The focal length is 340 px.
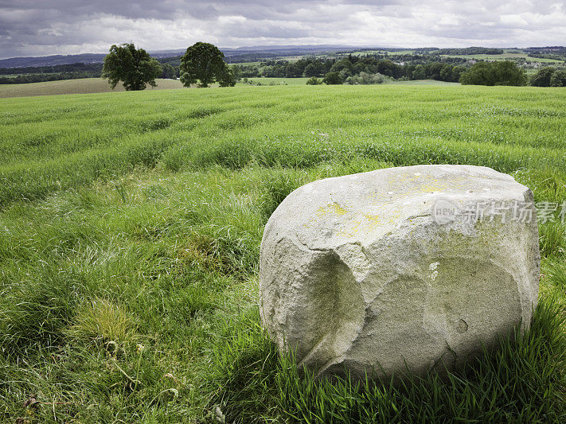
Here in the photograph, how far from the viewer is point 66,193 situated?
22.7 feet

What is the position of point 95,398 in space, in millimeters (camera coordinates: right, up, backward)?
(-1519, -1515, -2790)

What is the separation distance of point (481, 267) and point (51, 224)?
578cm

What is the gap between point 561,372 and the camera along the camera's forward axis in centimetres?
247

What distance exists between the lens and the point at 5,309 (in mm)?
3524

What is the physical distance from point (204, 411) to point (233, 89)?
2711 centimetres

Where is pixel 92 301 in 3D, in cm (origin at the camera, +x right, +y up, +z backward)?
(-192, -90, -347)

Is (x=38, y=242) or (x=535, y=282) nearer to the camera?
(x=535, y=282)

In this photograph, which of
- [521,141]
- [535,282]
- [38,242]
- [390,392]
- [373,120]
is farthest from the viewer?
[373,120]

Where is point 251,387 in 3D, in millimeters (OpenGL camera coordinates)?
(-249, -1417, -2741)

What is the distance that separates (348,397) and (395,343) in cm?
48

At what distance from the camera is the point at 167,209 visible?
17.7 feet

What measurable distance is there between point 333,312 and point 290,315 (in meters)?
0.33

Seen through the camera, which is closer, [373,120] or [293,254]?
[293,254]

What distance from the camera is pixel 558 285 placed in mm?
3679

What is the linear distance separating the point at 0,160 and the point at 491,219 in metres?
13.1

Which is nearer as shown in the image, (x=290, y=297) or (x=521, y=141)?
(x=290, y=297)

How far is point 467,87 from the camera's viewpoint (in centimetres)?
2287

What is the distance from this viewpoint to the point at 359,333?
90.7 inches

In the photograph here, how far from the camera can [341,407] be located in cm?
232

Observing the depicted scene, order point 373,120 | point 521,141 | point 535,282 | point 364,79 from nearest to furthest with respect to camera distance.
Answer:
point 535,282, point 521,141, point 373,120, point 364,79

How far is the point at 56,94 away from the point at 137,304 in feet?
147

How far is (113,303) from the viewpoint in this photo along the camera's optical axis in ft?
11.8
